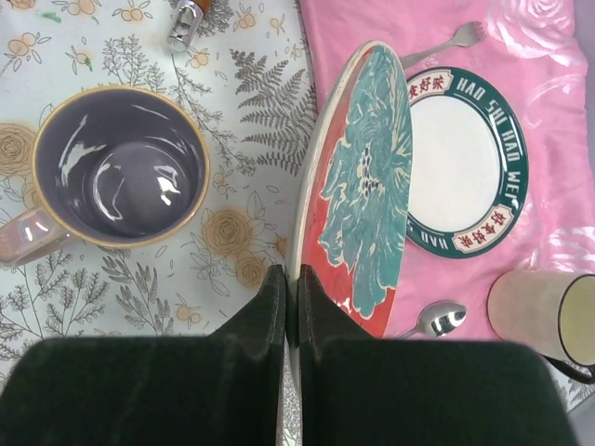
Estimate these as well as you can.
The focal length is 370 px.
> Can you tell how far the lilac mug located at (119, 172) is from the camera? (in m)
About 0.286 m
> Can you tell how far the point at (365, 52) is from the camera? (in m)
About 0.164 m
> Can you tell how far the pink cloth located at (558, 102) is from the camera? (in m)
About 0.433 m
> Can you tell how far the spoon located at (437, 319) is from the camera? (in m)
About 0.373 m
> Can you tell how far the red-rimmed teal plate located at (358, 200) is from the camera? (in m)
About 0.239 m
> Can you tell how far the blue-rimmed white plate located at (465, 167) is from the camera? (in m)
About 0.399 m
